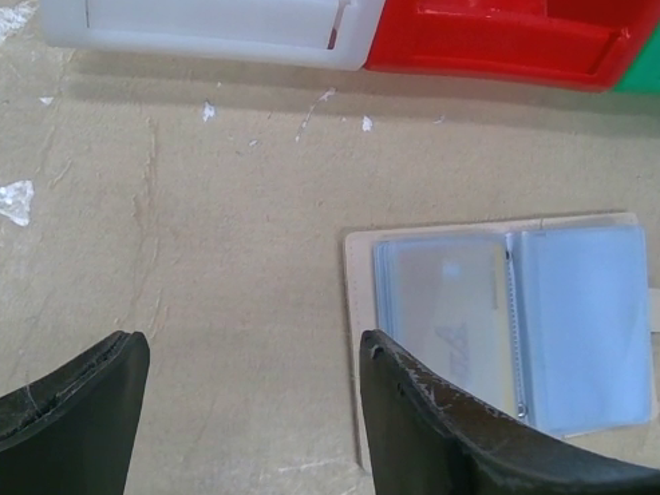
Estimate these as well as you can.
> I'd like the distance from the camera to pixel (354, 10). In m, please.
Approximately 0.211 m.
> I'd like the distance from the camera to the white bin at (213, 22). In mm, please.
Around 203 mm.
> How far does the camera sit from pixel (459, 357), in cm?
26.0 cm.
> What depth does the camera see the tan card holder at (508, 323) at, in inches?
The tan card holder at (508, 323) sits about 10.5 in away.
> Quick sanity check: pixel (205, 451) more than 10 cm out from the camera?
Yes.
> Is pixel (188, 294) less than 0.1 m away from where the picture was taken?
No.
